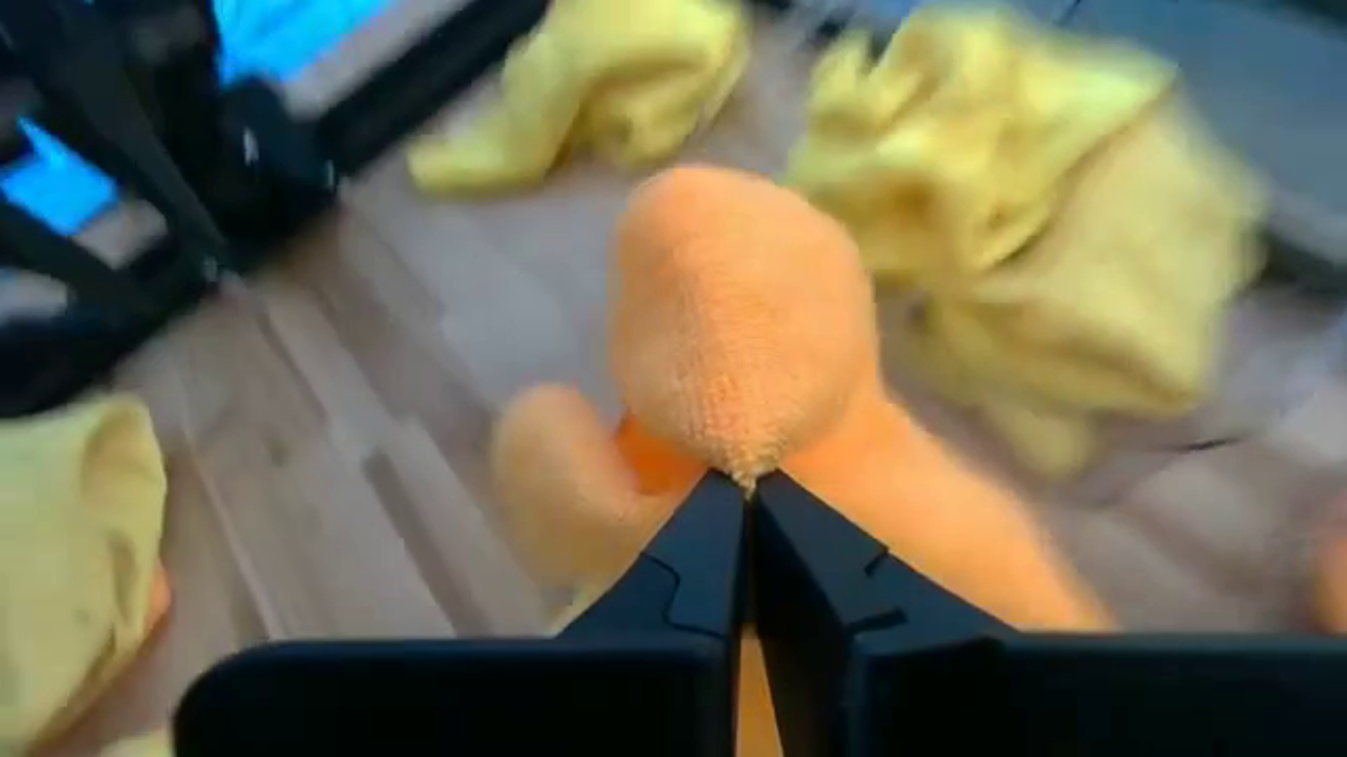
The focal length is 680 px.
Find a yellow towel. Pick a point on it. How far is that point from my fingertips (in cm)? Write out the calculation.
Where the fingertips would meet: at (752, 495), depth ≈ 10.9 cm
Yellow towel: at (1013, 165), depth ≈ 29.4 cm
Forward = object depth - fingertip depth = 29.4 - 10.9 = 18.5 cm
Right of the fingertips ≈ 13.1 cm
Down from the fingertips ≈ -11.1 cm
Straight-line distance = sqrt(forward^2 + right^2 + down^2) = sqrt(18.5^2 + 13.1^2 + (-11.1)^2) = 25.2 cm
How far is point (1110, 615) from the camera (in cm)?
28.3
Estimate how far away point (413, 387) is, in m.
0.427
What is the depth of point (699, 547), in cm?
7.5
